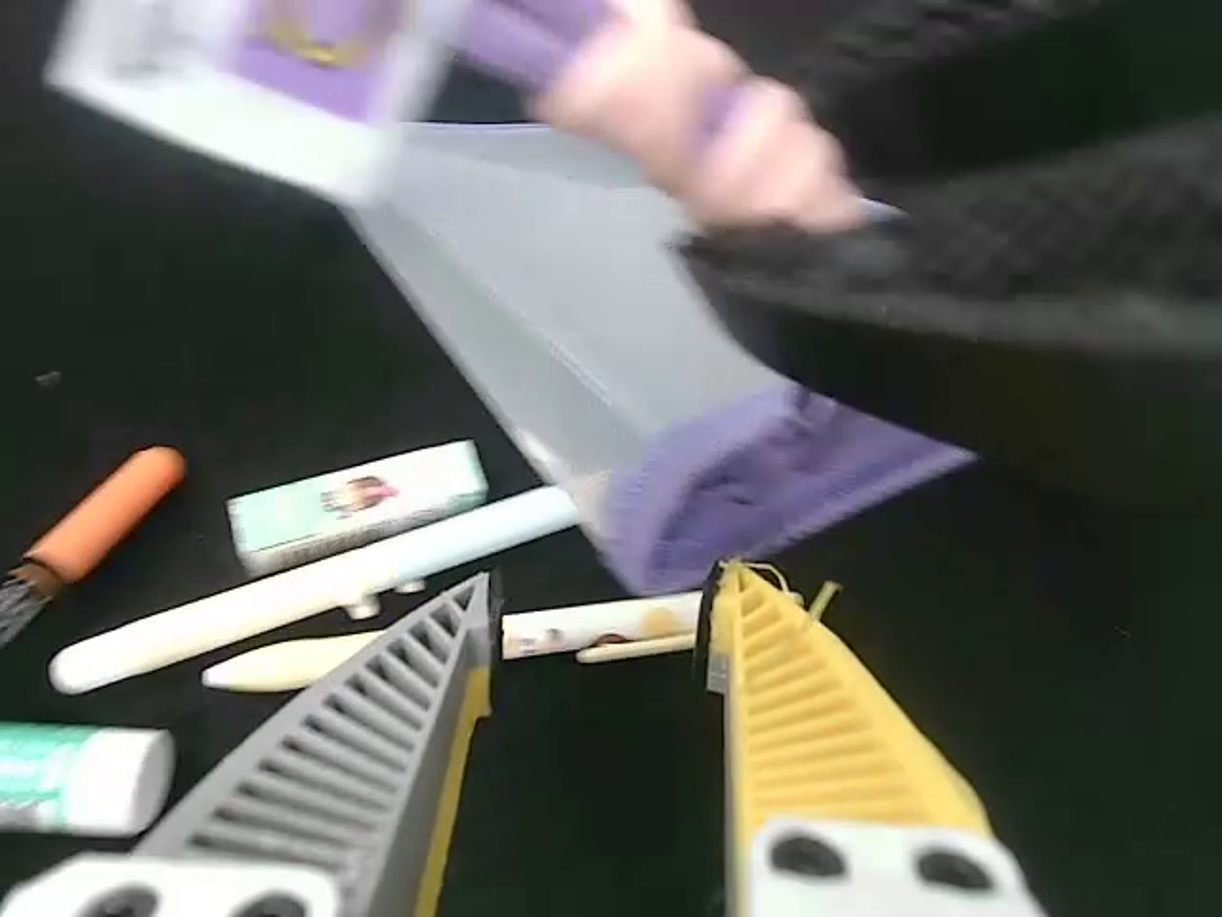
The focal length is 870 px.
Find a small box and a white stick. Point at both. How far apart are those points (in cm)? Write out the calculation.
Small box: pixel (359, 499), depth ≈ 22.6 cm
White stick: pixel (306, 587), depth ≈ 21.1 cm
Offset across the image ≈ 2.2 cm
Depth offset = 22.6 - 21.1 = 1.5 cm
Straight-line distance = √(offset across the image² + depth offset²) = √(2.2² + 1.5²) = 2.7 cm
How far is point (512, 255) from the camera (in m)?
0.302
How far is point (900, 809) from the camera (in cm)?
8.6
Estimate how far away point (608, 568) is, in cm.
23.9
